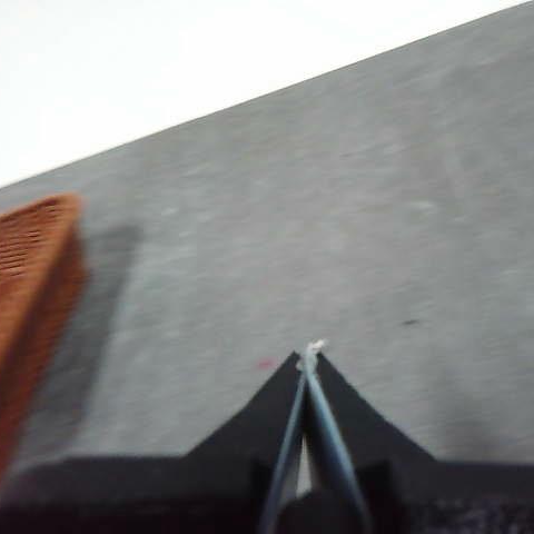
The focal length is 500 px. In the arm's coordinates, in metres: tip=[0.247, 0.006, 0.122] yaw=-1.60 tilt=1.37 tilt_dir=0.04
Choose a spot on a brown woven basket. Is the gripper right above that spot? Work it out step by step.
Brown woven basket: at (16, 261)
Going straight down, the gripper lands: below the picture
Error right in the picture ≈ -0.297 m
Error up in the picture ≈ 0.278 m
Picture right, in the arm's axes = (cos(yaw), sin(yaw)) = (cos(-1.60), sin(-1.60)) = (-0.029, -1.000)
Picture up, in the arm's axes = (-sin(yaw), cos(yaw)) = (1.000, -0.029)
Move = error right · picture right + error up · picture up = -0.297 · (-0.029, -1.000) + 0.278 · (1.000, -0.029) = (0.287, 0.289) m
Target = tip + move = (0.247, 0.006) + (0.287, 0.289) = (0.534, 0.295) m
Length of the move = √(0.287² + 0.289²) = 0.407 m
Lined up (within 0.02 m)? 0.407 ≥ 0.02, so no
